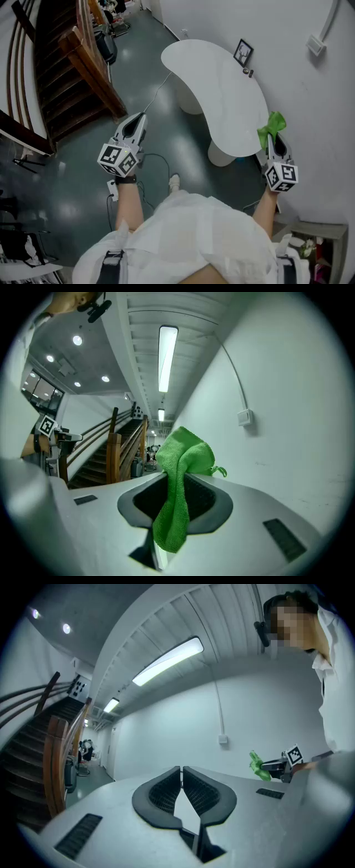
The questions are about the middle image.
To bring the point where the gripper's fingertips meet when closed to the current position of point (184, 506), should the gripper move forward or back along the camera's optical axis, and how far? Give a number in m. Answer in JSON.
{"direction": "back", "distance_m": 0.022}

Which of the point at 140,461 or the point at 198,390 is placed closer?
the point at 198,390

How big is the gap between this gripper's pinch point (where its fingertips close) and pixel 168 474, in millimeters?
7

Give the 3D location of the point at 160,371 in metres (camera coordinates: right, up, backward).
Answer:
(-0.254, 0.892, -1.079)

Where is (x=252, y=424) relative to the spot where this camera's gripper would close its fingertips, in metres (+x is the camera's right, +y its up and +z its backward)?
(0.441, 0.097, -0.281)

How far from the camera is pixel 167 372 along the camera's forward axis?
1087 mm

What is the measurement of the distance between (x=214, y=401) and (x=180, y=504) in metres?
0.896

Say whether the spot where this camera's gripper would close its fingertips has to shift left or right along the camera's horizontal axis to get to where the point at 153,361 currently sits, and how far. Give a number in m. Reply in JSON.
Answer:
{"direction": "left", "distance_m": 0.418}

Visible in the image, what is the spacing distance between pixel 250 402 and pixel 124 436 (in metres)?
3.847

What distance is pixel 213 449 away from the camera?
31.13 inches

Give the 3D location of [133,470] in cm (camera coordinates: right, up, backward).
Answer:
(-129.9, -112.9, -216.5)

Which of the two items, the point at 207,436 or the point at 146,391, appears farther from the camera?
the point at 146,391

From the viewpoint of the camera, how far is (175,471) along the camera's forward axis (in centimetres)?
10.2

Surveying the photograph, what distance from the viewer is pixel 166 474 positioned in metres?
0.099

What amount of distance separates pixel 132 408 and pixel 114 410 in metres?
1.704

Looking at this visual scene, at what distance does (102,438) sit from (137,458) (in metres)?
1.601

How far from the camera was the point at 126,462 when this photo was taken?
5.702 feet

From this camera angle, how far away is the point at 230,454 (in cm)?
55.8

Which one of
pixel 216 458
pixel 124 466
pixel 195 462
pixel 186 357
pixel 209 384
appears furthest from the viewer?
pixel 124 466

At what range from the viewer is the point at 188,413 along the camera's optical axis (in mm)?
1661

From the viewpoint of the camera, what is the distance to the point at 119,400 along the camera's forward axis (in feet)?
11.017

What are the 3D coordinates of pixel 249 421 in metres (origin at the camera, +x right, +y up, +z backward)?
(0.395, 0.058, -0.377)

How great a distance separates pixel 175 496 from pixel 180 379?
6.417 ft

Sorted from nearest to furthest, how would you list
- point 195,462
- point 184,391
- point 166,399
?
point 195,462
point 184,391
point 166,399

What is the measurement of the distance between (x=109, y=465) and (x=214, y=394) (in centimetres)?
164.4

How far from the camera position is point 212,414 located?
2.739ft

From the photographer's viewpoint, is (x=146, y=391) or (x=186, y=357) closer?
(x=186, y=357)
